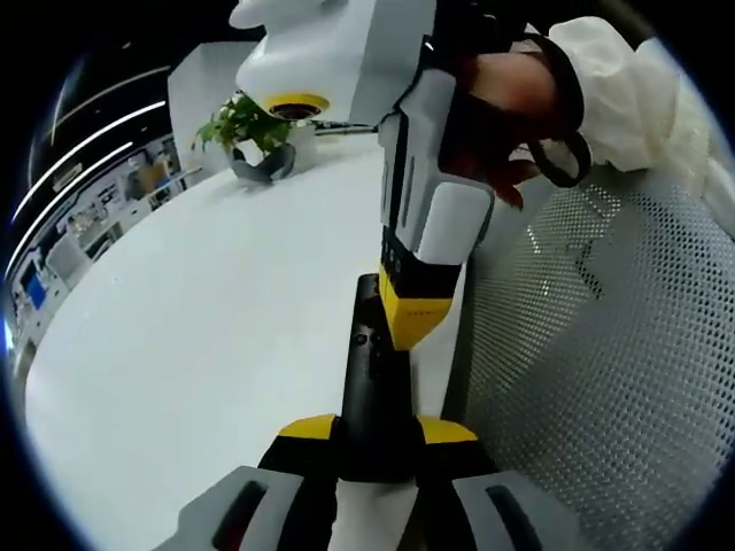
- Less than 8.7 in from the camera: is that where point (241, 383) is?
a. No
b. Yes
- b. Yes
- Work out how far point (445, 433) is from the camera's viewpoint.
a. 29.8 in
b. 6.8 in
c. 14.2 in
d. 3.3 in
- d. 3.3 in
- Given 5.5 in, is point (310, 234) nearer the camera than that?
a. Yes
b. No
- b. No
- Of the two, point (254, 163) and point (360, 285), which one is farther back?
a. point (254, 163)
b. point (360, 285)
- a. point (254, 163)
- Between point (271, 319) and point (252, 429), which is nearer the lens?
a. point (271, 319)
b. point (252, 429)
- b. point (252, 429)
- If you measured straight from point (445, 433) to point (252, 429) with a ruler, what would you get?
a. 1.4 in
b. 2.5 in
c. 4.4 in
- c. 4.4 in
